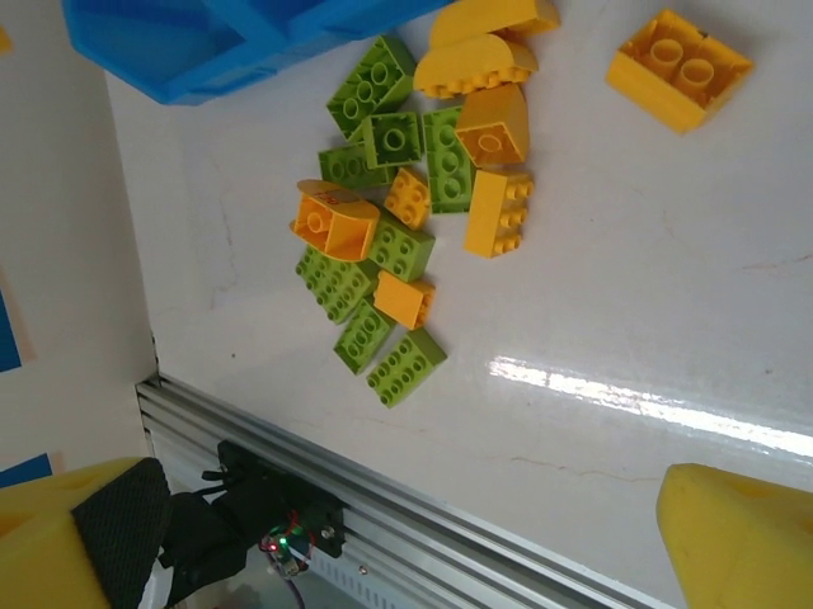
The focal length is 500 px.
Align with the orange lego @ (337, 222): left or right? -> Left
Looking down the gripper's axis, how far ahead of the tips is the orange-yellow brick @ (498, 215)? -> Approximately 201 mm
Is the lime green brick @ (416, 355) left or right of the gripper, and by how much? -> Right: 5 mm
Distance the end effector must still advance to draw level with the lime green brick @ (416, 355)? -> Approximately 234 mm
How far do the fingertips need to slide left or right to match up with the orange-yellow brick @ (498, 215)? -> Right: 49 mm
What forward distance along the gripper's pointing direction separates the fingertips from the orange lego @ (337, 222)? -> Approximately 235 mm
